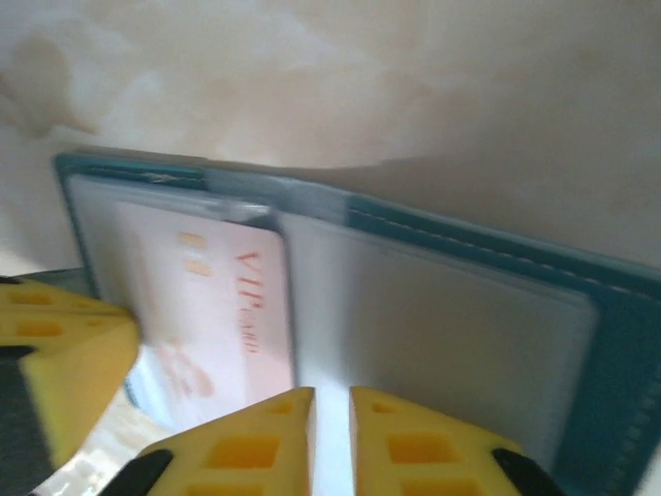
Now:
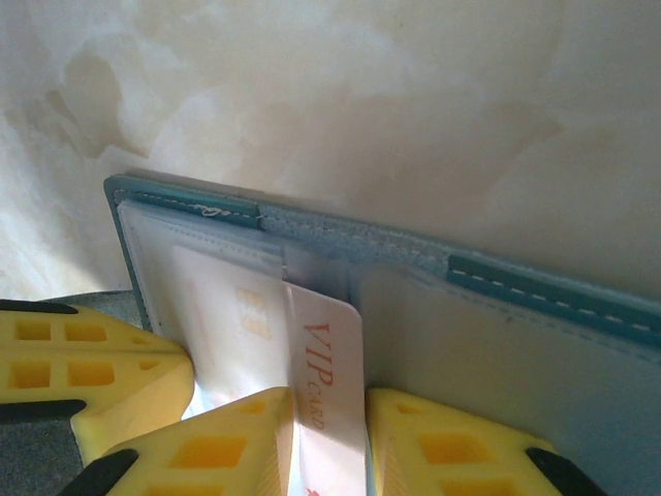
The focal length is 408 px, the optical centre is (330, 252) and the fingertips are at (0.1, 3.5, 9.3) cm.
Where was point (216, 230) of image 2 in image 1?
[163, 193]
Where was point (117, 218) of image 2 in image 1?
[65, 194]
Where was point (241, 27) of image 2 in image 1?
[185, 14]
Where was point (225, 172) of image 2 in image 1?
[172, 143]
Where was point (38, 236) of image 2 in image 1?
out of view
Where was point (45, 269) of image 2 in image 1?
out of view
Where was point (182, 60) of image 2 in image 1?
[131, 43]
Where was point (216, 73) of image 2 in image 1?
[163, 55]
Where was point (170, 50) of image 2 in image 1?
[120, 34]
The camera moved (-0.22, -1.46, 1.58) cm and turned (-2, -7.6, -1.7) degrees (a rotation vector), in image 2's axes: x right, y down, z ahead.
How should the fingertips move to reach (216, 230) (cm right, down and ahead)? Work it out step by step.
In image 1: (163, 193)
Lens distortion: small
With the camera's turn undone = (163, 193) rotated by (2, 7.6, 1.7) degrees = (224, 177)
Parallax in y = 177 - 230 = -53 px
Pixels from centre = 177 - 252 = -75 px
Depth = (focal length · move down - pixels from centre · move ahead) / parallax = (408 · (-1.46) - (-75) · 1.58) / (-53) = (-595.68 - (-118.5)) / (-53) = -477.18 / (-53) = 9.0 cm
Right of the camera = (x - centre x) · depth / focal length = (216 - 330) · 9.0 / 408 = -2.5 cm
Down from the camera = (y - centre y) · depth / focal length = (230 - 252) · 9.0 / 408 = -0.5 cm
Offset = (right, down, depth) - fingertips = (-2.5, -0.5, 9.0) - (0.1, 3.5, 9.3) = (-2.6, -4.0, -0.3) cm
Between the fingers? no
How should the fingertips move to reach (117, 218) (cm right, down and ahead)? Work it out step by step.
In image 1: (65, 194)
Lens distortion: small
With the camera's turn undone = (65, 194) rotated by (2, 7.6, 1.7) degrees = (137, 178)
Parallax in y = 178 - 218 = -40 px
Pixels from centre = 178 - 252 = -74 px
Depth = (focal length · move down - pixels from centre · move ahead) / parallax = (408 · (-1.46) - (-74) · 1.58) / (-40) = (-595.68 - (-116.92)) / (-40) = -478.76 / (-40) = 12.0 cm
Right of the camera = (x - centre x) · depth / focal length = (117 - 330) · 12.0 / 408 = -6.3 cm
Down from the camera = (y - centre y) · depth / focal length = (218 - 252) · 12.0 / 408 = -1.0 cm
Offset = (right, down, depth) - fingertips = (-6.3, -1.0, 12.0) - (0.1, 3.5, 9.3) = (-6.4, -4.5, 2.7) cm
Between the fingers? no
